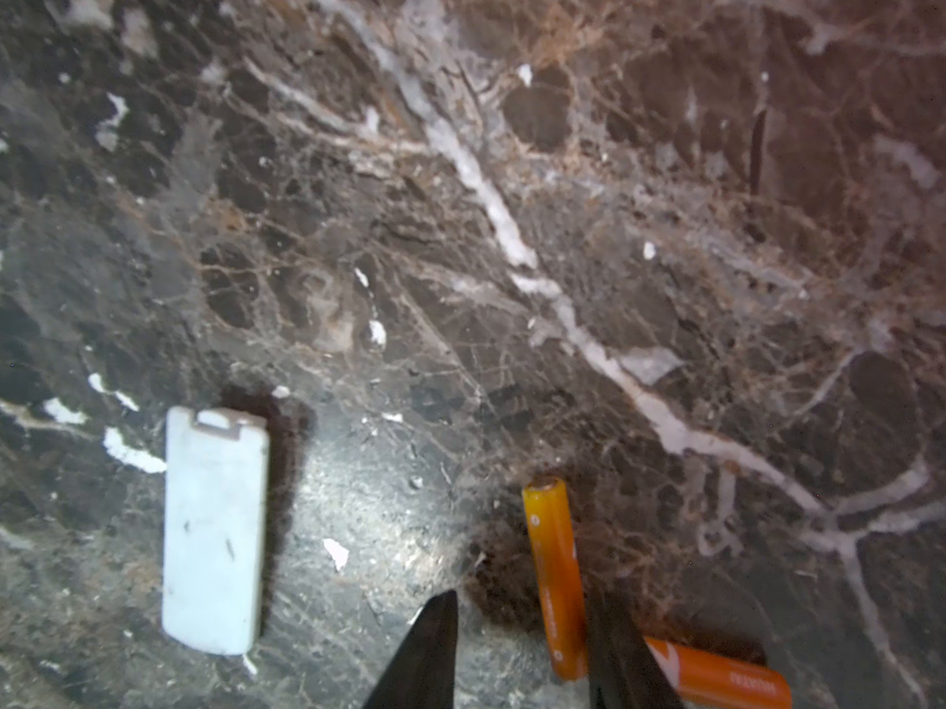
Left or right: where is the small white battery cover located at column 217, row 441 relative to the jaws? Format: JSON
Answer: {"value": "left"}
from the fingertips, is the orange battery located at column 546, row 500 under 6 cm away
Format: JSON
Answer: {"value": true}
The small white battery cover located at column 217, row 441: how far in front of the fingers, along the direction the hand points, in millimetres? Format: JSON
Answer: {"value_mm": 20}
